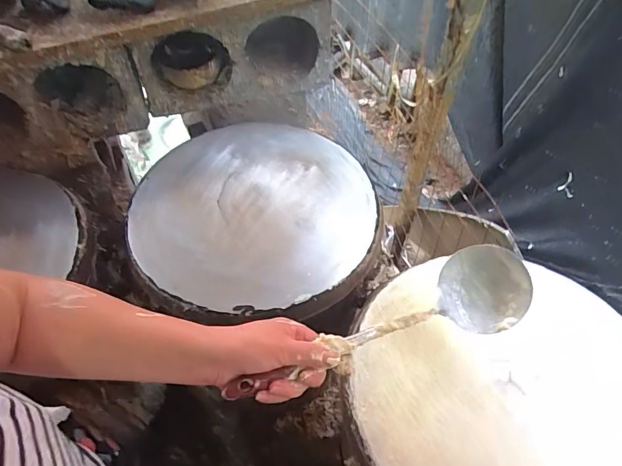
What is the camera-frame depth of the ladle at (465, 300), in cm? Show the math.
Edge pixels: (227, 384), (530, 305)
Actual size across the view: about 32.1 cm
Size in pixels = sqrt((530 - 227)^2 + (384 - 305)^2) = 313 px
Focal length: about 430 px
Distance from the camera = focal length * actual size / size in pixels = 430 * 32.1 / 313 = 44.1 cm
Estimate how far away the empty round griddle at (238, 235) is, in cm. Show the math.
Edge pixels: (126, 226), (379, 226)
Actual size across the view: about 39.0 cm
Size in pixels = 379 - 126 = 253 px
Distance from the camera = focal length * actual size / size in pixels = 430 * 39.0 / 253 = 66.3 cm
